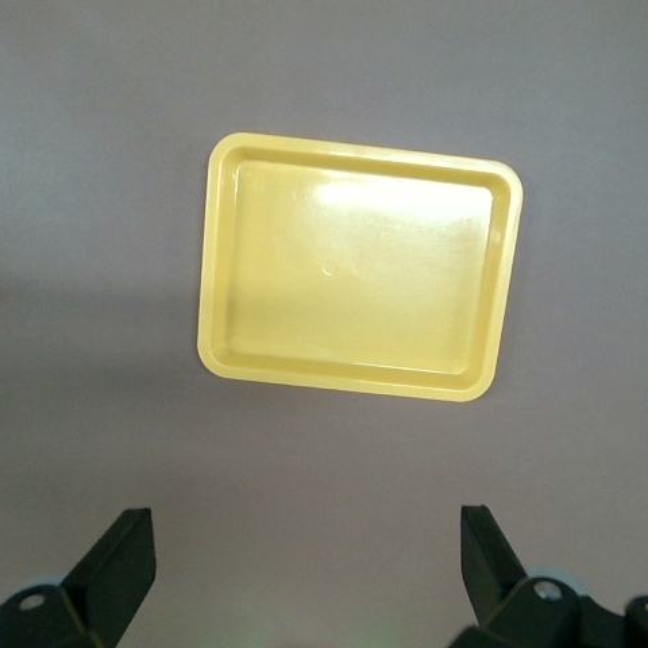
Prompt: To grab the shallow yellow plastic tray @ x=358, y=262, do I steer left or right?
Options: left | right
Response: right

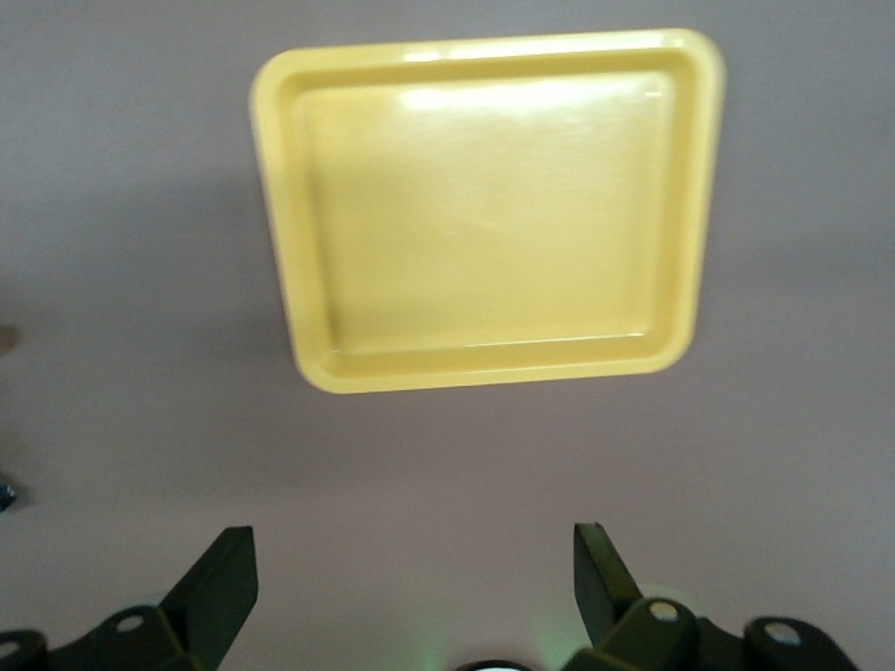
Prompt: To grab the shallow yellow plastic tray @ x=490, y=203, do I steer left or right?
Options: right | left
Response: right

